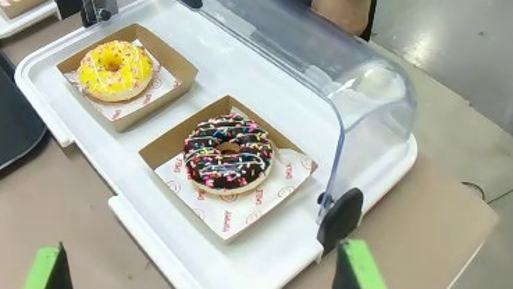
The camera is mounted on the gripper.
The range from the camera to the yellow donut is 63.6 centimetres.
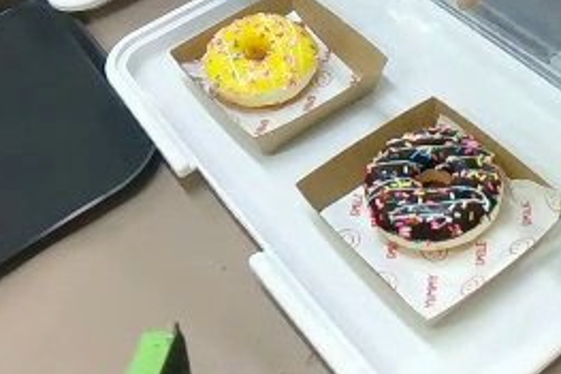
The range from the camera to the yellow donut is 61.5 centimetres.
